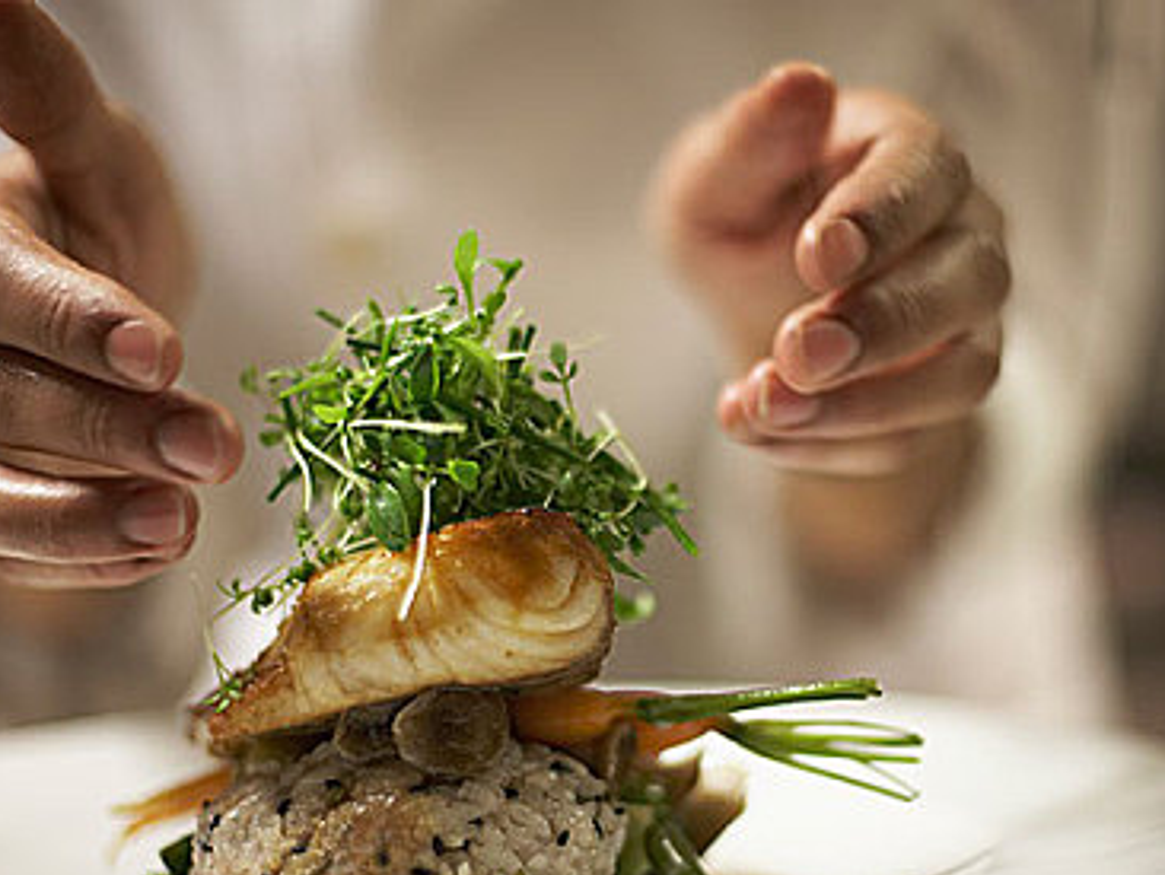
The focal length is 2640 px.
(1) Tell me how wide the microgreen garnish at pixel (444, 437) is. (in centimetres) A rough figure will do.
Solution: 7 centimetres
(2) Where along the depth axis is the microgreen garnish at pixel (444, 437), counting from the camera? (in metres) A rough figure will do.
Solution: 0.48 metres
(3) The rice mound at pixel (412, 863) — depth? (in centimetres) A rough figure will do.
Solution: 46 centimetres
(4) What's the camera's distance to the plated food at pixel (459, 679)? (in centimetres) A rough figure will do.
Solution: 46 centimetres
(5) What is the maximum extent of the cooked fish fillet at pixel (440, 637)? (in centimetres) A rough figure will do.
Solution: 8 centimetres
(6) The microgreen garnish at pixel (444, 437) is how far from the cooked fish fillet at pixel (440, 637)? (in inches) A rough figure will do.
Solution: 2 inches
